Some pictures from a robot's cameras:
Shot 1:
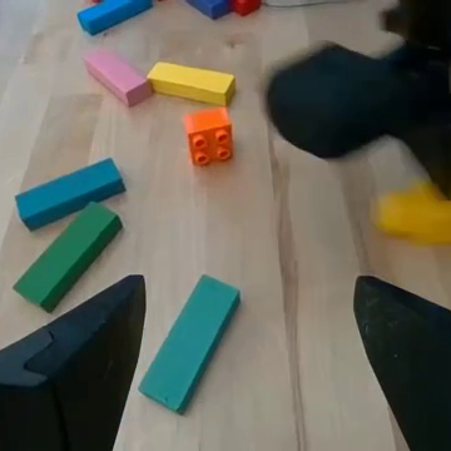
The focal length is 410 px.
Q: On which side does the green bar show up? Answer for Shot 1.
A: left
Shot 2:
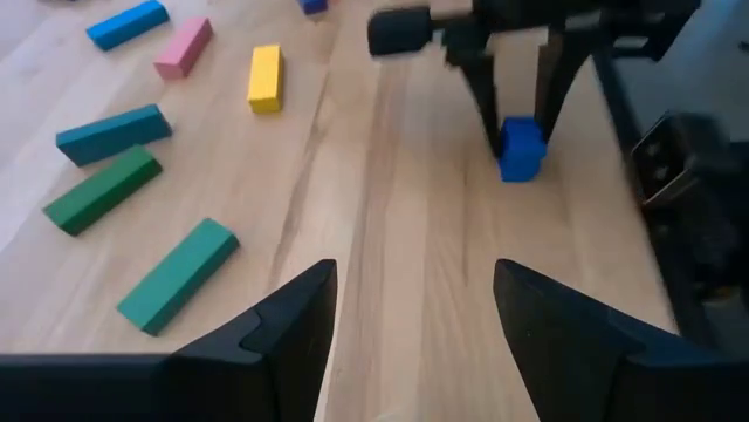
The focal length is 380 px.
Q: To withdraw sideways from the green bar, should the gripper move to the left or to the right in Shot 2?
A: right
